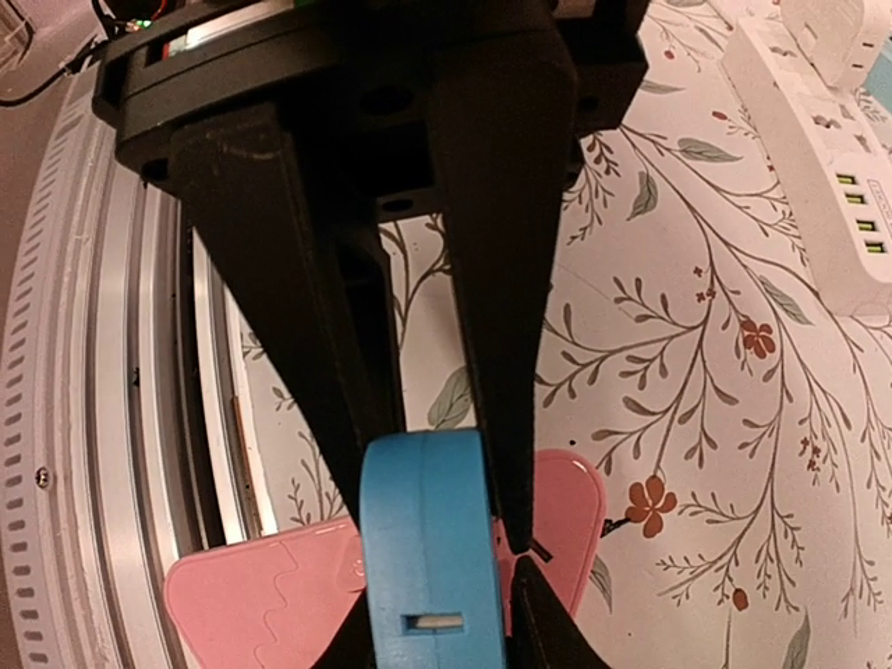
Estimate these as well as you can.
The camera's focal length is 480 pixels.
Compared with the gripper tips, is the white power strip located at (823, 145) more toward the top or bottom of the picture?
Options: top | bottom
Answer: top
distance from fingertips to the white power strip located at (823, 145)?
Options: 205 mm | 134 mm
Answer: 205 mm
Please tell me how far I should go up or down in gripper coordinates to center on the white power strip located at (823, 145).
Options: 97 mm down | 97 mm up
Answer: 97 mm up
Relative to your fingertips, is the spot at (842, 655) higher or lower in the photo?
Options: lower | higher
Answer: lower
